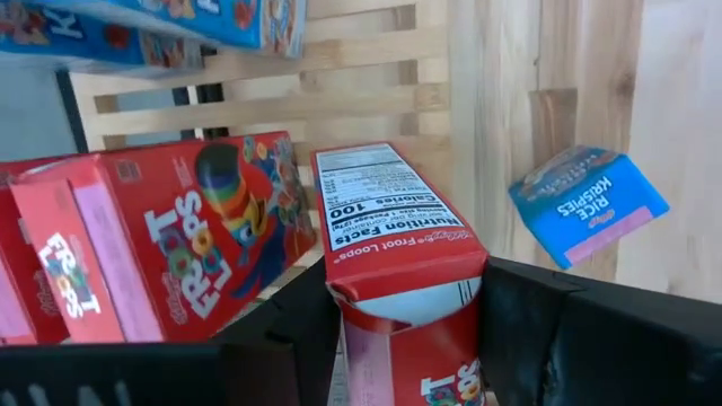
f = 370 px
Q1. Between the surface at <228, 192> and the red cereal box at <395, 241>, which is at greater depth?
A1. surface at <228, 192>

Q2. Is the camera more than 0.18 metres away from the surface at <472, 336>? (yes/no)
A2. No

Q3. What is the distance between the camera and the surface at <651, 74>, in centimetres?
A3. 30.6

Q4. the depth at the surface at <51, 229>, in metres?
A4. 0.118

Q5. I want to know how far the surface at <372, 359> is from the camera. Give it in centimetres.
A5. 8.4

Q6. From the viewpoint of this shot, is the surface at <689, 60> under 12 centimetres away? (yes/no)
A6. No

